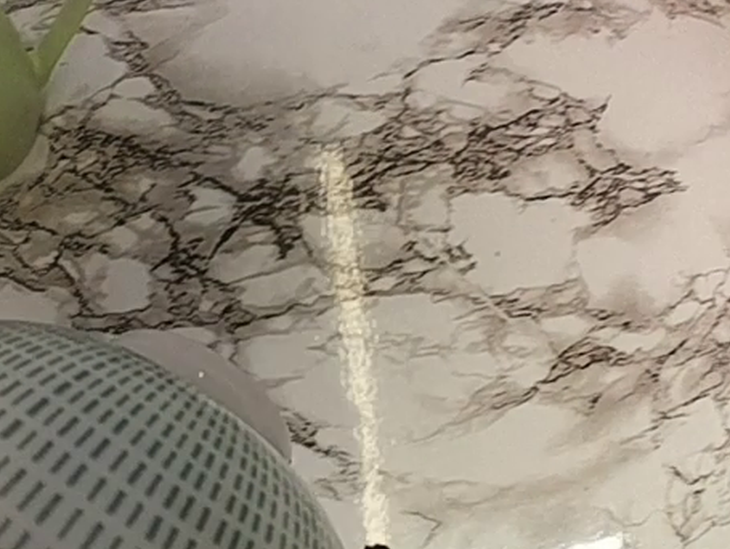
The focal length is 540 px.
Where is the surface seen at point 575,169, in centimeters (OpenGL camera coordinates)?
(9.2, 4.6, -22.3)

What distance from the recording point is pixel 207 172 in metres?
0.200

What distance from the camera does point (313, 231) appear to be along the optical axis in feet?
0.668

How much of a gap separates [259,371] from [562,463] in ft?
0.428

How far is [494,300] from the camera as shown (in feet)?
0.692

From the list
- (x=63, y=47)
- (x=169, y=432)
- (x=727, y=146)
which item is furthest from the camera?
(x=727, y=146)

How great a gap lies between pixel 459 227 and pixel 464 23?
9.5 centimetres

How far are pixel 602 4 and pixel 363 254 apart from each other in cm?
18.3

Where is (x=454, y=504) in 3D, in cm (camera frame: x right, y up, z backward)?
(3.6, -9.1, -20.0)

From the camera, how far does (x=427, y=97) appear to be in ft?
0.710

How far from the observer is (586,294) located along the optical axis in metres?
0.217

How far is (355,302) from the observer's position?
203 mm

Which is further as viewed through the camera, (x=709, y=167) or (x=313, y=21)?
(x=709, y=167)

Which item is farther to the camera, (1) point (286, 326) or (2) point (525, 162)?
(2) point (525, 162)

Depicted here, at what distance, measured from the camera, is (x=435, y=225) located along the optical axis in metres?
0.211

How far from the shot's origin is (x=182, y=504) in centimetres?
5.7

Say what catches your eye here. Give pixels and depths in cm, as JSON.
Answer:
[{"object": "white bowl", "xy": [87, 501], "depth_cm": 4.9}]

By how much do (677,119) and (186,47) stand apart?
0.770ft
